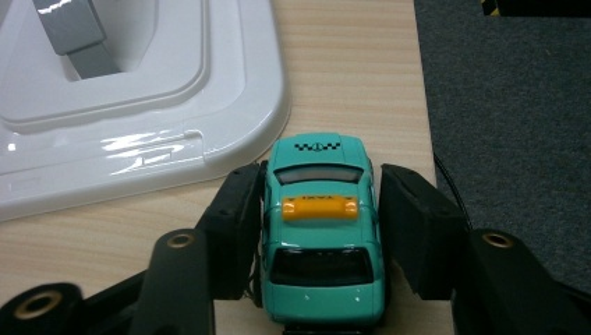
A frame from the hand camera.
What is the distance between the camera and the teal toy taxi in m?
0.082
Where in the image can you see a white lid?
x=138, y=105
At what distance from the camera does the spot at pixel x=331, y=205 appear in m?
0.083
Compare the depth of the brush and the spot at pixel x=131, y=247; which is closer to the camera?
no brush in view
